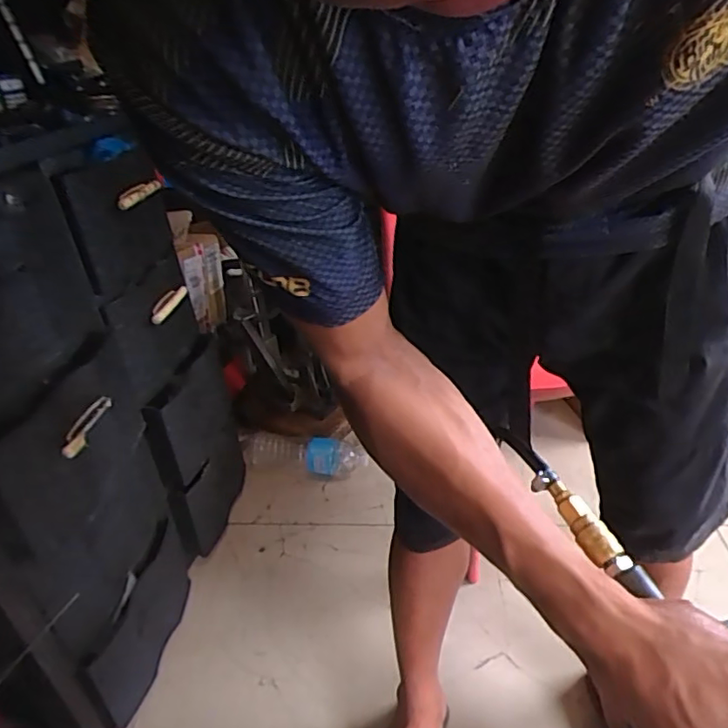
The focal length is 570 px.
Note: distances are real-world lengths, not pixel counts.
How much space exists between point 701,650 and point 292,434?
1.246 m

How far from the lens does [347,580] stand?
115.9cm

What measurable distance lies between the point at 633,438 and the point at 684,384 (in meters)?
0.079

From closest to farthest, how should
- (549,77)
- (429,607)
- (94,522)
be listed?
1. (549,77)
2. (429,607)
3. (94,522)

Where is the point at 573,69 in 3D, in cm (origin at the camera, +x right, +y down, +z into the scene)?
(8.7, -12.3, 23.5)

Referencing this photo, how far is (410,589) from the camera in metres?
0.753

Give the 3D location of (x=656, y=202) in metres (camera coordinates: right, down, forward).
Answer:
(0.249, -0.137, 0.481)

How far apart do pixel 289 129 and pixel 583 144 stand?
0.139 metres

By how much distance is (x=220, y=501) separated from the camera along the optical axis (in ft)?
4.166

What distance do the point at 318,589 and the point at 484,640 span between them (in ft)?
1.097

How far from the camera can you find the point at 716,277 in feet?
1.657

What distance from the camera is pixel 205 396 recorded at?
1217 mm

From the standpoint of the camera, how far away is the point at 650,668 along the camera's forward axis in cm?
30.2

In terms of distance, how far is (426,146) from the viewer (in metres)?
0.265

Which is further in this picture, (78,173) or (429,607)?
(78,173)

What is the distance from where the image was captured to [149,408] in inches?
38.43

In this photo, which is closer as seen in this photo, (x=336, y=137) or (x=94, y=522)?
(x=336, y=137)

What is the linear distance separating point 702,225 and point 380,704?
87.6 cm

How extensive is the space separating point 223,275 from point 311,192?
52.17 inches

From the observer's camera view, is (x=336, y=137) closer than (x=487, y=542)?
Yes

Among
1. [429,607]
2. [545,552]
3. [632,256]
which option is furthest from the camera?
[429,607]

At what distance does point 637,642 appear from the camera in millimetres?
306

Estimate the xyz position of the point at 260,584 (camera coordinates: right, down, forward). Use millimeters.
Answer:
(-212, 454, 1161)
